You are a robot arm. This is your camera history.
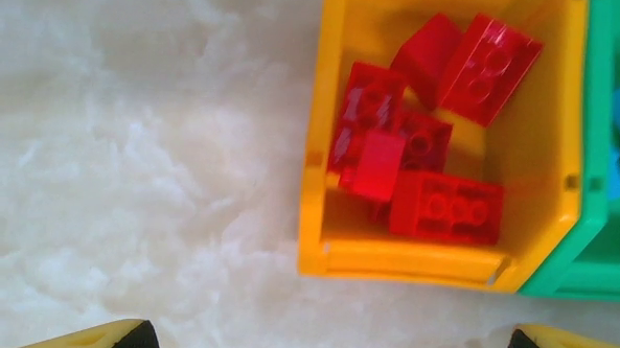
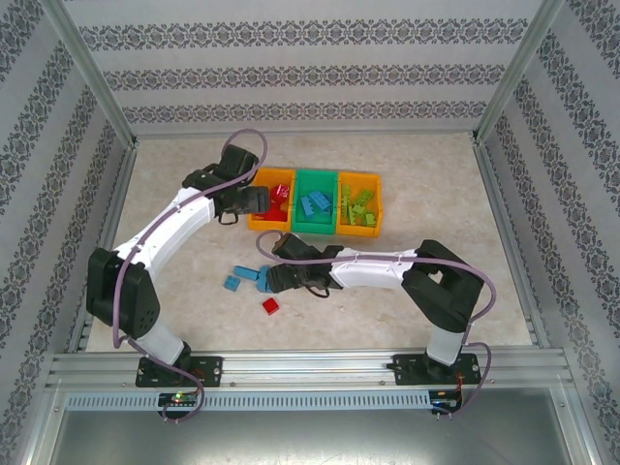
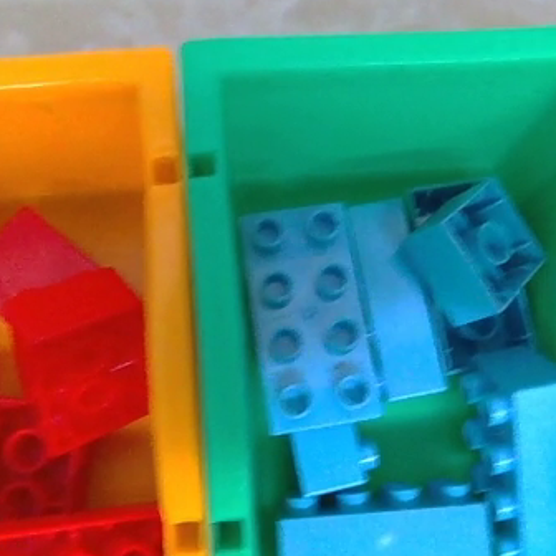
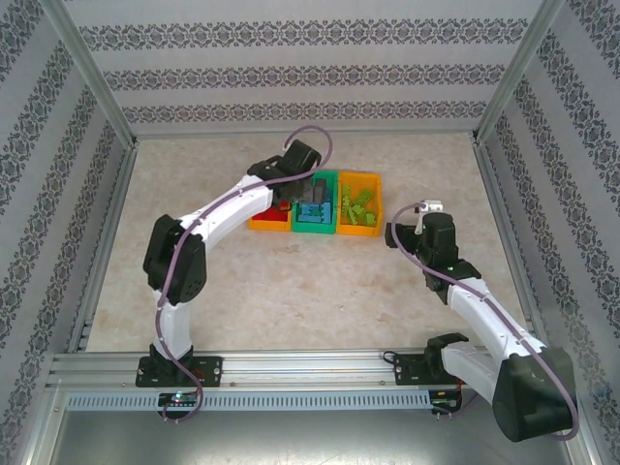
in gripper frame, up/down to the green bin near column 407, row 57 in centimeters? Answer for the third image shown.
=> up 5.5 cm
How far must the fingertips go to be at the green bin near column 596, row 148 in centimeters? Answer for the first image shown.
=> 15.5 cm
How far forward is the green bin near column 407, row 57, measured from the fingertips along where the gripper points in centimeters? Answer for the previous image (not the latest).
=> 11.4 cm
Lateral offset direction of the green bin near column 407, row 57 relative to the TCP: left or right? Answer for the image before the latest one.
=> right
